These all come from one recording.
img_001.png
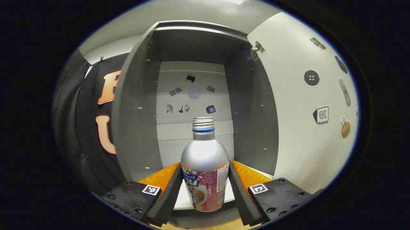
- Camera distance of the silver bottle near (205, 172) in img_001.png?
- 9.8 centimeters.
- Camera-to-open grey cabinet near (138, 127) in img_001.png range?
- About 20.1 centimeters from the camera.
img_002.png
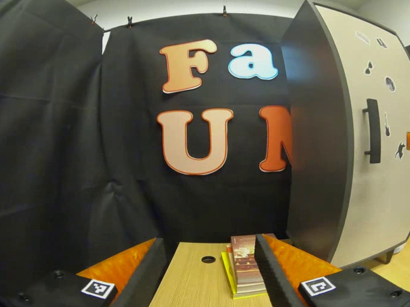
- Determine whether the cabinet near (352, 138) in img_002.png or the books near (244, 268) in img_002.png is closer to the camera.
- That's the cabinet.
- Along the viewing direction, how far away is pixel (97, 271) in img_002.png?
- 8.3 centimeters.
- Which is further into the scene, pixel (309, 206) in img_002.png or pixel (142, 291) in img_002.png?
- The farther one is pixel (309, 206) in img_002.png.
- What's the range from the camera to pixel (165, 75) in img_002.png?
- Estimated at 84.4 centimeters.
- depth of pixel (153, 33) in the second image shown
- Pixel (153, 33) in the second image shown sits about 84.1 centimeters away.
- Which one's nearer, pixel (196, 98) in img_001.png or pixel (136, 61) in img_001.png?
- I'd say pixel (136, 61) in img_001.png.
